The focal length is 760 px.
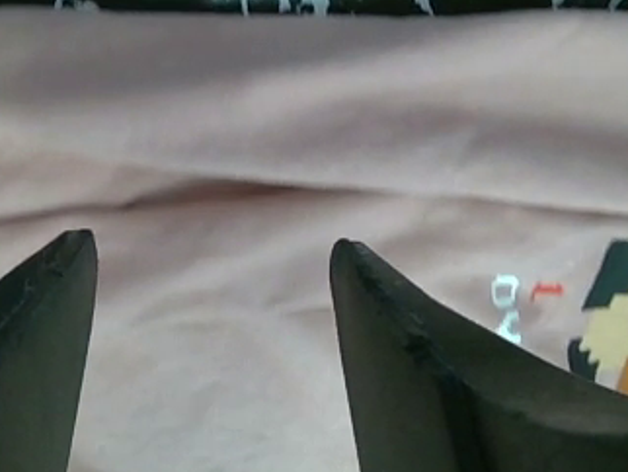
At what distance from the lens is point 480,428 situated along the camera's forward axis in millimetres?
73

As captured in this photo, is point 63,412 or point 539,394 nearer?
point 539,394

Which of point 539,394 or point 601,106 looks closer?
point 539,394

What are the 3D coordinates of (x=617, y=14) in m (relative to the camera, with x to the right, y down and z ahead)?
(0.090, -0.066, 0.232)

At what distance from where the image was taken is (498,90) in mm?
225

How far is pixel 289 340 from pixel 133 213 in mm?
85

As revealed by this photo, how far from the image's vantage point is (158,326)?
0.820 feet

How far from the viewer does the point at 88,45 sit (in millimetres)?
180

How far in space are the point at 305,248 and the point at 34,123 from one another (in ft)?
0.298

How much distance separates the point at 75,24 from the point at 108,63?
13 mm

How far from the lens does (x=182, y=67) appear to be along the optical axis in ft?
0.605

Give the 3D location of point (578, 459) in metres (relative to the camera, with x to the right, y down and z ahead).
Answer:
(0.017, 0.015, 0.054)

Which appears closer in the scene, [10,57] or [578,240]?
[10,57]

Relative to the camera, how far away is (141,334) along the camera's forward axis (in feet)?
0.822

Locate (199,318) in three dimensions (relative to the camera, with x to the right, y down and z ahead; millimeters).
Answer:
(-36, 26, 239)

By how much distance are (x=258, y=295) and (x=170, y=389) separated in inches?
2.31

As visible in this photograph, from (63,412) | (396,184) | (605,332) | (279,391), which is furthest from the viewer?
(605,332)

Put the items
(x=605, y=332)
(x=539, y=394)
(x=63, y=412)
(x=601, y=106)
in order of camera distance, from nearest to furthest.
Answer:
(x=539, y=394), (x=63, y=412), (x=601, y=106), (x=605, y=332)

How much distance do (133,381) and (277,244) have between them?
0.260ft

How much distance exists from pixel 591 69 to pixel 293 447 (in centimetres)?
17.9

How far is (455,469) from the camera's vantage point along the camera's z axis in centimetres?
8.0

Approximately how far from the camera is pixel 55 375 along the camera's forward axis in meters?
0.114

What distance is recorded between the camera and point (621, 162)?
248 mm
